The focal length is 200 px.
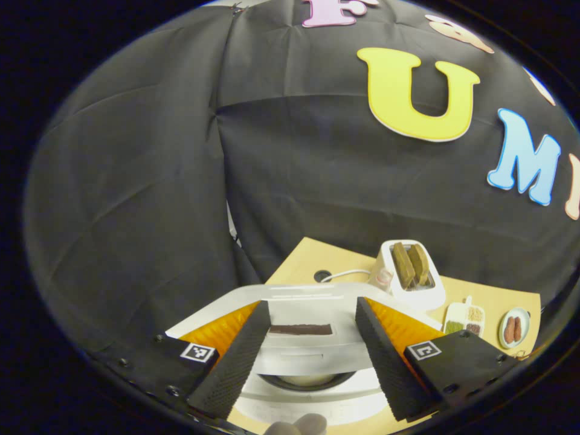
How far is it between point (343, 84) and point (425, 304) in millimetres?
680

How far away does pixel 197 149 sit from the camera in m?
0.62

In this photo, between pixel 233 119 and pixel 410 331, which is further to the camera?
pixel 233 119

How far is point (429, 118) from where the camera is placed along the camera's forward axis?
35.5 cm

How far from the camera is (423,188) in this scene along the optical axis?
481mm

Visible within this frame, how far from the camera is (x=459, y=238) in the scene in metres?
0.49

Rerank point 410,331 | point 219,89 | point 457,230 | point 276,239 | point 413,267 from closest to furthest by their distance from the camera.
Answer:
point 410,331, point 413,267, point 457,230, point 219,89, point 276,239

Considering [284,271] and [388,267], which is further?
[284,271]

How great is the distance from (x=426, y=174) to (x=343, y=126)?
297mm

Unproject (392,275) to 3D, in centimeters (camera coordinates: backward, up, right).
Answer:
(-32.7, -13.1, 20.0)

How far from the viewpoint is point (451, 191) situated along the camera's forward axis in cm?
43.4

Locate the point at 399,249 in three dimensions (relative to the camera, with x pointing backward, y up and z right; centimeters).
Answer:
(-40.8, -8.8, 26.3)

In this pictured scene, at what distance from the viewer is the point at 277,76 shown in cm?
47.3

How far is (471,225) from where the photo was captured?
442 millimetres

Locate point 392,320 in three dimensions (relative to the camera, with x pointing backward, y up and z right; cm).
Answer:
(-10.4, -8.4, 7.0)

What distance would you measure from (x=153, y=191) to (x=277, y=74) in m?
0.60

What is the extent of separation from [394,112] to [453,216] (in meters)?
0.42

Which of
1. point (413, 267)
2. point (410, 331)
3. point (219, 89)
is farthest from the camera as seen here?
point (219, 89)

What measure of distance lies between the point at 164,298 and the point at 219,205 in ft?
1.79

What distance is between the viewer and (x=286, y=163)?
2.097ft

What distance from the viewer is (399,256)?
0.40m

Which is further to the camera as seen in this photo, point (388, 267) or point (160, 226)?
point (160, 226)

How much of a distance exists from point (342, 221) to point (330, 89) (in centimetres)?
51.2
